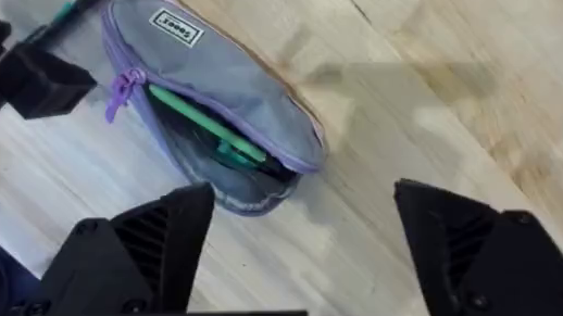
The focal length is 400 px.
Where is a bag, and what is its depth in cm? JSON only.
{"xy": [172, 55], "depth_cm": 30.9}
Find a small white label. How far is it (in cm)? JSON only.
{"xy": [164, 21], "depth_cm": 32.1}
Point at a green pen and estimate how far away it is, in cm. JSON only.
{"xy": [167, 98], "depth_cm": 30.4}
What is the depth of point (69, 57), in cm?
39.0
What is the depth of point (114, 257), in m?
0.13
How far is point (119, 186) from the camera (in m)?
0.42
